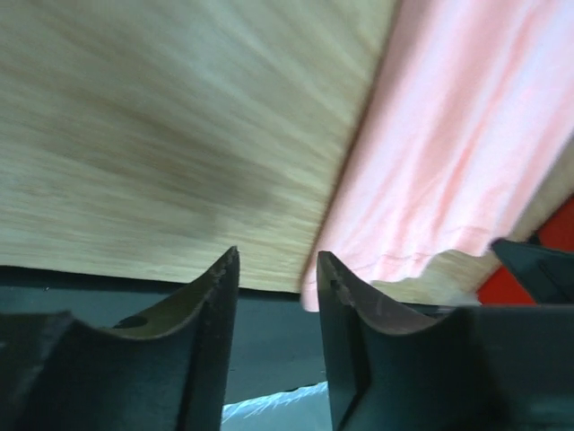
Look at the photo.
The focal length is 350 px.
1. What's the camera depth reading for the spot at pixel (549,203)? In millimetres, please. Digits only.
409
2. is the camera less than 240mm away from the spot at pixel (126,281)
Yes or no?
yes
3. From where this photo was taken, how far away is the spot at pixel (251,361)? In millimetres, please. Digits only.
232
